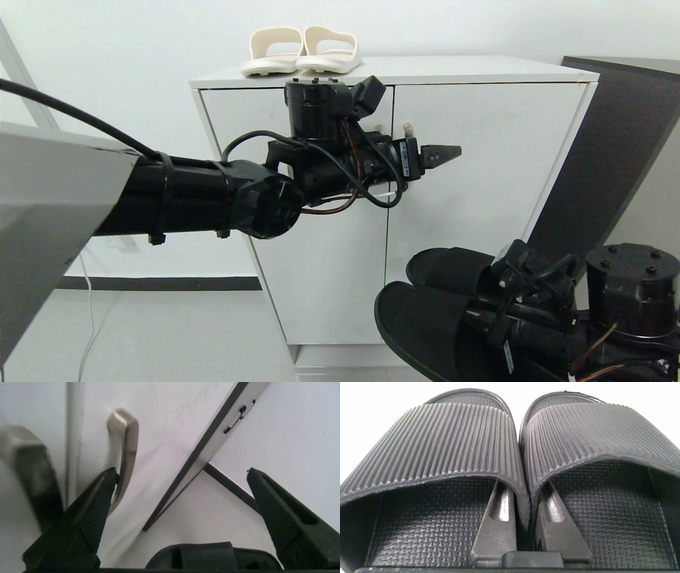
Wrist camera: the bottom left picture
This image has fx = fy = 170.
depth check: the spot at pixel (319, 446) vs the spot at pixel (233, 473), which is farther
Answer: the spot at pixel (233, 473)
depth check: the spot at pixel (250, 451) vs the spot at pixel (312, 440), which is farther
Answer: the spot at pixel (250, 451)
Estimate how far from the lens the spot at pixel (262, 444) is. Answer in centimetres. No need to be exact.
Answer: The camera is 115 cm from the spot at pixel (262, 444).
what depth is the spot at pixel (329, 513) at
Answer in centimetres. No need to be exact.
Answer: Estimated at 117 cm.
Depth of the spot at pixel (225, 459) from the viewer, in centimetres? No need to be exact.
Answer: About 130 cm from the camera.
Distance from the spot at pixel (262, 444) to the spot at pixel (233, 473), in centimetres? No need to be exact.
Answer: About 28 cm, straight-line.
